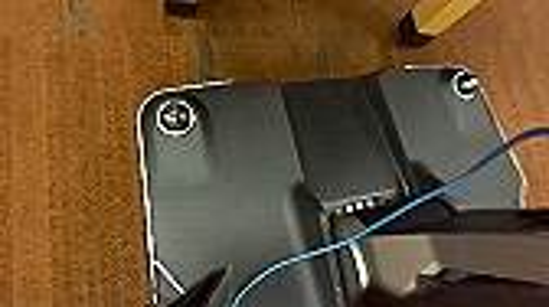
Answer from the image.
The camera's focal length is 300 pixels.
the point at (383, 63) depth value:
89.4 cm.
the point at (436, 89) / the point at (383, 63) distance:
36.7 cm.
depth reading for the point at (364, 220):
37.1 cm.
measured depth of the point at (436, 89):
56.1 cm.
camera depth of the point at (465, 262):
23.9 cm.
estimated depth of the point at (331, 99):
54.0 cm.
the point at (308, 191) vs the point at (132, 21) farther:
The point at (132, 21).
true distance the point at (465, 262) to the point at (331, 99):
35.8 cm.
